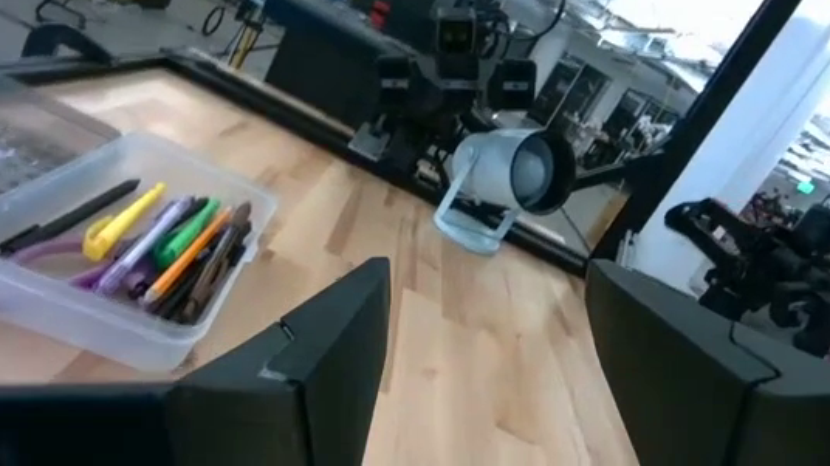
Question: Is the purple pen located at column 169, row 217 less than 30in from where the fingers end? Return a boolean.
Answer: true

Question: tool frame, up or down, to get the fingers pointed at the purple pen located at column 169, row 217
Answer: down

